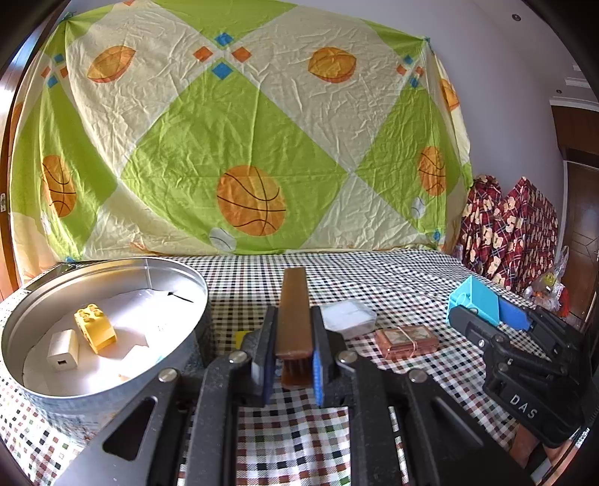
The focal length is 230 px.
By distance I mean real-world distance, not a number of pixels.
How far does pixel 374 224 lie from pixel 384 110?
0.33m

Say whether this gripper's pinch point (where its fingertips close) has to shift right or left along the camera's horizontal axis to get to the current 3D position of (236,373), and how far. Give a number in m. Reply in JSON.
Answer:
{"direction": "left", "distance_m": 0.020}

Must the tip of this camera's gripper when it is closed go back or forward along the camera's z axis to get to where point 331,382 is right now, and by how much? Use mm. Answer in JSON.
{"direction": "back", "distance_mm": 59}

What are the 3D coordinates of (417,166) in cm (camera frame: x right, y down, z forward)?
(37.2, -26.5, 57.0)

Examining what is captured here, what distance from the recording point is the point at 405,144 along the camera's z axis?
54.0cm

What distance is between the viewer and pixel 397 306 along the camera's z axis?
0.33 meters

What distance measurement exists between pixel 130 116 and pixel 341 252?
2.035 ft

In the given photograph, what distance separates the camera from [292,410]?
0.16 m

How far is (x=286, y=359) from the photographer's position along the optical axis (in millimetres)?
91

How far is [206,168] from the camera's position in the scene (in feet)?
1.41

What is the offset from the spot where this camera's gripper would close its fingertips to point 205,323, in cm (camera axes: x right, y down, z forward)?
(-7.1, 2.1, 4.2)

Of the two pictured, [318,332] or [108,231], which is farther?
[108,231]

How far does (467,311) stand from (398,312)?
20.3 cm

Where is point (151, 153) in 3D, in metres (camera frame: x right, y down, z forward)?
(-0.298, -0.216, 0.379)

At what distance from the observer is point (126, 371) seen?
0.410 feet

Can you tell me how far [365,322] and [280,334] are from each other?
0.616 ft

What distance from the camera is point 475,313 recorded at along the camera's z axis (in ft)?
0.40

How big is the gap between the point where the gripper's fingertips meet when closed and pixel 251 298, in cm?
22.6

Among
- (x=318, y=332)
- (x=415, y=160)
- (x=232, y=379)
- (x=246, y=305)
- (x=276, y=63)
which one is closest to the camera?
(x=232, y=379)

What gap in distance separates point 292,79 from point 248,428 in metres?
0.61

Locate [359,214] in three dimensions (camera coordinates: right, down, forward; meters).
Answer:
(0.172, -0.106, 0.568)

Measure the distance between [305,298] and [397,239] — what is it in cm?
58.0

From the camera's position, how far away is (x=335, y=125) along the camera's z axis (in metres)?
0.48

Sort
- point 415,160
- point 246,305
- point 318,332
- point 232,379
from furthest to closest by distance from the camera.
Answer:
point 415,160, point 246,305, point 318,332, point 232,379

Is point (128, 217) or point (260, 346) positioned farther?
point (128, 217)

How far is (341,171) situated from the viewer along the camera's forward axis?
0.52m

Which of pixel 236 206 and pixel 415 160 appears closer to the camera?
pixel 236 206
